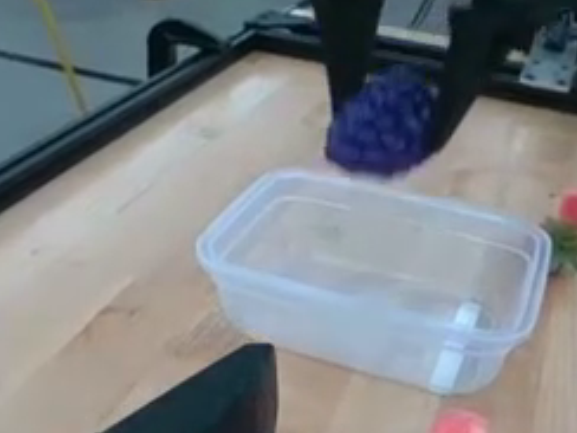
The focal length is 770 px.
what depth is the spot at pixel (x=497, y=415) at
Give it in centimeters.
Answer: I'd say 35.8cm.
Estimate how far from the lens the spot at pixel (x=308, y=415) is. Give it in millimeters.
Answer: Maybe 357mm.
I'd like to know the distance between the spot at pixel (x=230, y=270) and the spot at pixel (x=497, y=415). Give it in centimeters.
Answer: Around 14.7cm, point to point.
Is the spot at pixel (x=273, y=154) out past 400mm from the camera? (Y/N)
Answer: Y
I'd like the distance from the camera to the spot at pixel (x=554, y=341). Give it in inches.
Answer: The camera is 16.2in from the spot at pixel (x=554, y=341).
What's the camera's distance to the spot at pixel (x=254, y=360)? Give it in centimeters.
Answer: Somewhere near 10.0cm.
